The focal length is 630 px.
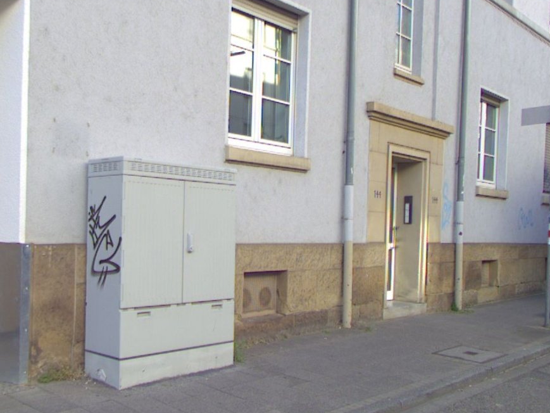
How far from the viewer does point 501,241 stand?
1300 cm

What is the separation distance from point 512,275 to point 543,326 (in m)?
4.00

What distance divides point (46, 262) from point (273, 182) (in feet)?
10.4

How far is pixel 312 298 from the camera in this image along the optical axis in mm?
7984

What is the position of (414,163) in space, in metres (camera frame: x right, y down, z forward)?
(2.19, -0.65, 10.60)

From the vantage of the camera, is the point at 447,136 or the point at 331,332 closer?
the point at 331,332

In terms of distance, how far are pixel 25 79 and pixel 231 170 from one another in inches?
99.7

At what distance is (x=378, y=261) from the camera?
365 inches

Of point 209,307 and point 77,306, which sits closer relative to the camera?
point 77,306

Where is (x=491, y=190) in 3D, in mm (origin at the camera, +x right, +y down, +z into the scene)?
(3923, -257, 12422)

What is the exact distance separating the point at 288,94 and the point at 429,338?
11.1ft

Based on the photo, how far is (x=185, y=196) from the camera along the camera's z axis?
5516mm

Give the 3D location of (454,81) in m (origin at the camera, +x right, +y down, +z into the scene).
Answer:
(2.91, -1.99, 11.16)

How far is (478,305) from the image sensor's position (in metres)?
11.6

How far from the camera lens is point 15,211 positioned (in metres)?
4.88

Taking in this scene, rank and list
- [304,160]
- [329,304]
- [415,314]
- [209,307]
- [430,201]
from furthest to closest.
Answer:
1. [430,201]
2. [415,314]
3. [329,304]
4. [304,160]
5. [209,307]

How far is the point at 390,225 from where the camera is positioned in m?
9.53

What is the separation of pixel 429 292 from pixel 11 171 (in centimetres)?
754

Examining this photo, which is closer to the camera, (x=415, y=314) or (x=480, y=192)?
(x=415, y=314)

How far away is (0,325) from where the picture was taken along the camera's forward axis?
488 cm

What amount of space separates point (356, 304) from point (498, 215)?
17.1 ft

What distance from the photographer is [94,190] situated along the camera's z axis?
5.27m

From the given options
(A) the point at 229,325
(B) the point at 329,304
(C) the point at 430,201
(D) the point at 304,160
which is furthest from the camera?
(C) the point at 430,201
